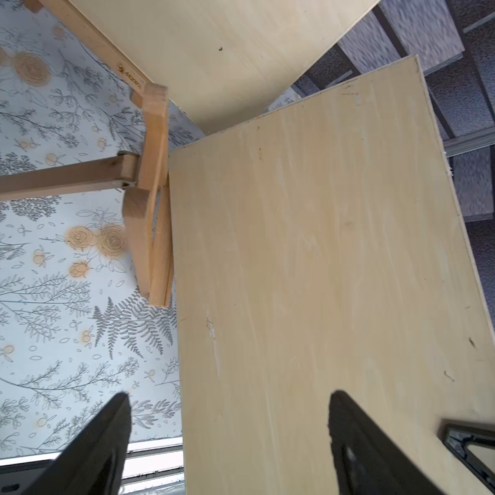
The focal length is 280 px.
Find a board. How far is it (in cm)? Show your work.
Location: (328, 287)
Edge pixels: (176, 289), (476, 273)
Apparent span = sqrt((476 - 176)**2 + (289 - 273)**2) = 300 px
Physical span ~ 28.8 cm
Distance = focal length * physical span / apparent span = 280 * 28.8 / 300 = 26.9 cm
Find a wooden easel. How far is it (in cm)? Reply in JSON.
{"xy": [136, 172], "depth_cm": 20.3}
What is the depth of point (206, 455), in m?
0.295
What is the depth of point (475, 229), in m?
0.743
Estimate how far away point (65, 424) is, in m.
0.339
